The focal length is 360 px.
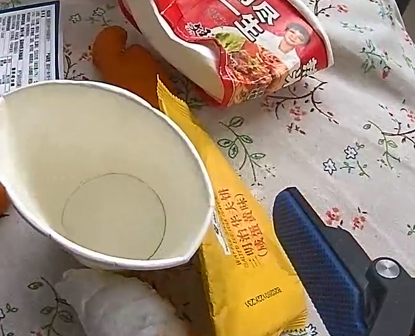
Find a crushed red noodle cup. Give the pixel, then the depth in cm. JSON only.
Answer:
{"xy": [216, 2], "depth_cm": 19.6}

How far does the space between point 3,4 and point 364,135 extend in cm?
27.9

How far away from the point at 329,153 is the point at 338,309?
146 mm

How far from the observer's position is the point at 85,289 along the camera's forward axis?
0.468 ft

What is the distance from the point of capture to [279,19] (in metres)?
0.202

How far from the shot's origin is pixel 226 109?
217 millimetres

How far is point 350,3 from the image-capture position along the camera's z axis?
0.898 feet

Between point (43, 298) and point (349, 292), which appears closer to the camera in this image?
point (349, 292)

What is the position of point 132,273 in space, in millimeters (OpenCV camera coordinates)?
(-31, 47, 153)

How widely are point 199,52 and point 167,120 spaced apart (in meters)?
0.072

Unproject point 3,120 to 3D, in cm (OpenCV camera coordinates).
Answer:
(-7.1, -1.5, 11.3)

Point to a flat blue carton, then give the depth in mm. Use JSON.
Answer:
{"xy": [15, 61], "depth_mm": 189}

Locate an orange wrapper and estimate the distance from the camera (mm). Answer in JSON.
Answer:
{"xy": [127, 55], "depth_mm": 204}

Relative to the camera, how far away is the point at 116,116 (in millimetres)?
120

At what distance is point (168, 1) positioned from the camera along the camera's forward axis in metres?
0.176

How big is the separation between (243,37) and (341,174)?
100 mm

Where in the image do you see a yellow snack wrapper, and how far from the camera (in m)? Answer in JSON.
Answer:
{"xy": [240, 238], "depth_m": 0.167}

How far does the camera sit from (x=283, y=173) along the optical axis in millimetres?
206

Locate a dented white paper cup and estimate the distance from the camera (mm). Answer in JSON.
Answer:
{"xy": [97, 173], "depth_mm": 125}

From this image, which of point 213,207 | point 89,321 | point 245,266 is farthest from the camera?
point 245,266

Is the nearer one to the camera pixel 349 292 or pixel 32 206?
pixel 349 292

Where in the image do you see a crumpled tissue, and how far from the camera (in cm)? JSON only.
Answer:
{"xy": [132, 320], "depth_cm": 13.6}

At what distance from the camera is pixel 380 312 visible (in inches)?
2.61
